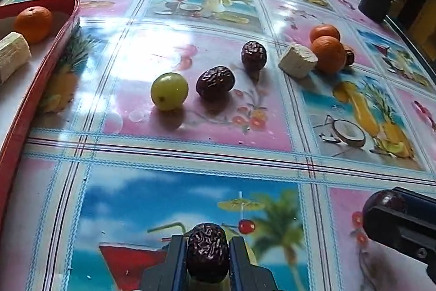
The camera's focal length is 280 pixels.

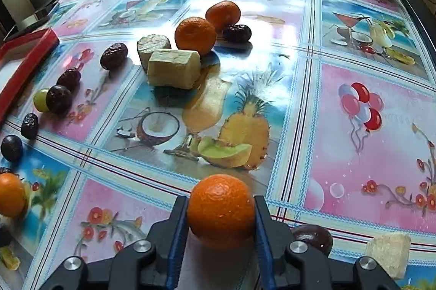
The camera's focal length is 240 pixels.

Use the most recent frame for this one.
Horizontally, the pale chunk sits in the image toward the right.
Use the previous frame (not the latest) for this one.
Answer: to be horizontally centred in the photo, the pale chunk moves left.
